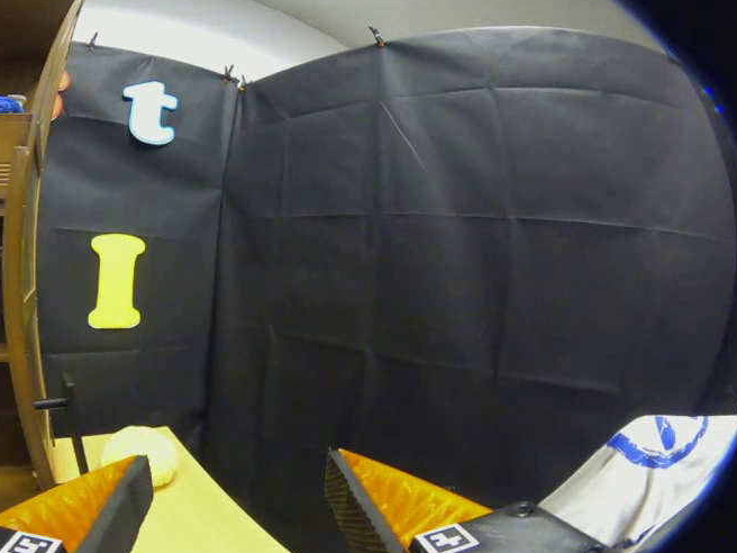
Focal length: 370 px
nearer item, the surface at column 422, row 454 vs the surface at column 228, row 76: The surface at column 422, row 454.
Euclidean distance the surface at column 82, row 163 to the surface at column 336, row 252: 72 cm.
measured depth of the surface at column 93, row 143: 70 cm.
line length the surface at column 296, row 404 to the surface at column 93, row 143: 98 cm.
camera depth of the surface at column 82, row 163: 67 cm.
